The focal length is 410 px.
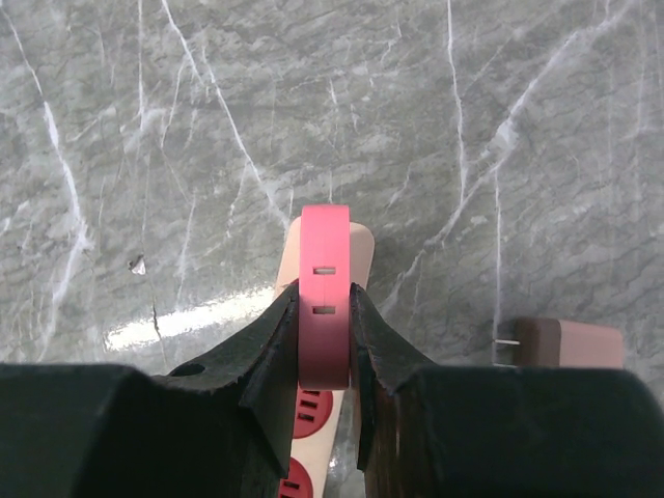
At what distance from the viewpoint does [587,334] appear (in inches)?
7.88

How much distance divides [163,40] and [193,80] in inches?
1.40

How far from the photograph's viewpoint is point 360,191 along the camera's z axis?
0.24 metres

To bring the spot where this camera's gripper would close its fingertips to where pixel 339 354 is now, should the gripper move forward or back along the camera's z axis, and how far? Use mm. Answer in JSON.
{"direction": "back", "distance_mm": 22}

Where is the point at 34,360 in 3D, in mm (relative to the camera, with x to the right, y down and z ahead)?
(-181, 68, 240)

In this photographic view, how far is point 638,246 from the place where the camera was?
22.9 centimetres

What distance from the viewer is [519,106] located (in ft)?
0.80

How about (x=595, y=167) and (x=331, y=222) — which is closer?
(x=331, y=222)

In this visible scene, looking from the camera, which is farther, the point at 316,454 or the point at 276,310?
the point at 316,454

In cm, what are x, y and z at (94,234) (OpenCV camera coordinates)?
(-15.0, -0.7, 24.8)

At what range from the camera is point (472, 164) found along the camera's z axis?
0.790 ft

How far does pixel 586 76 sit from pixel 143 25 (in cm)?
28.1

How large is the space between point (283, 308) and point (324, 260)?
0.069ft

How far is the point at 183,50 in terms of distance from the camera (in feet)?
0.85

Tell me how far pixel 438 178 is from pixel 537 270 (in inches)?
3.02

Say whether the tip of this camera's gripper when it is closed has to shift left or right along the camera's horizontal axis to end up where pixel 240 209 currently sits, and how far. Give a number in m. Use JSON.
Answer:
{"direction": "left", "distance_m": 0.054}

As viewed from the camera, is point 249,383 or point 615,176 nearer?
point 249,383

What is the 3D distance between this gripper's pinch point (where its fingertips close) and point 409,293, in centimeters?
9.5

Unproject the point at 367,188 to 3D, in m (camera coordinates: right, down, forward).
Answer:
(0.017, -0.035, 0.242)

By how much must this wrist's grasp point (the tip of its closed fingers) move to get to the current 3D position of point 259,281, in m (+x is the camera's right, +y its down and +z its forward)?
(-0.041, 0.002, 0.089)

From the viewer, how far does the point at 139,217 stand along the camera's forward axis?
0.25 metres

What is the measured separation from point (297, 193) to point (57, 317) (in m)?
0.16

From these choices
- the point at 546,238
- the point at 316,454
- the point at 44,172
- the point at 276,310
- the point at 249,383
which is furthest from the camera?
the point at 44,172

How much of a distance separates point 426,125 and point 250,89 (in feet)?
0.37

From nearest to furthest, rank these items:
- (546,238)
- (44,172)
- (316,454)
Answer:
(316,454), (546,238), (44,172)

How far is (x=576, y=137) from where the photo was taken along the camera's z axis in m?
0.24

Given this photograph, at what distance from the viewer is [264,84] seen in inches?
10.01
